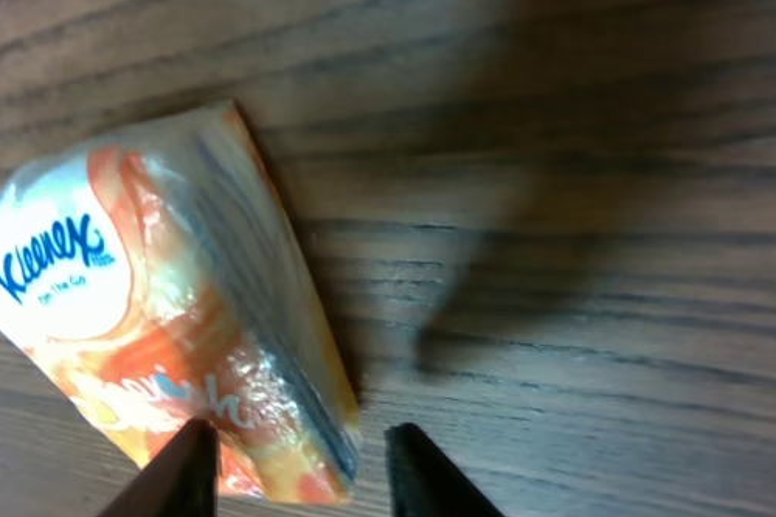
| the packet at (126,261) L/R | Left. |
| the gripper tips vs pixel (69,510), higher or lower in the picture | Higher. |
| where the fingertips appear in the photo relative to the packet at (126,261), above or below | Below. |
